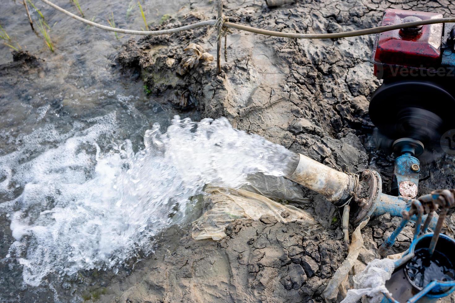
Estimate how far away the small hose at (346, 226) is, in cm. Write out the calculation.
Endpoints: (346, 204), (345, 242)
True size ≈ 25.3 cm
Apparent size = √((346 − 345)² + (242 − 204)²) = 38 px
Focal length ≈ 310 px
Distance from the camera = focal length × true size / apparent size = 310 × 25.3 / 38 = 206.4 cm
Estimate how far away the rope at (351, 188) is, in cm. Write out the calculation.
Endpoints: (354, 173), (343, 206)
True size ≈ 24.6 cm
Apparent size = √((354 − 343)² + (206 − 173)²) = 35 px
Distance from the camera = focal length × true size / apparent size = 310 × 24.6 / 35 = 217.9 cm
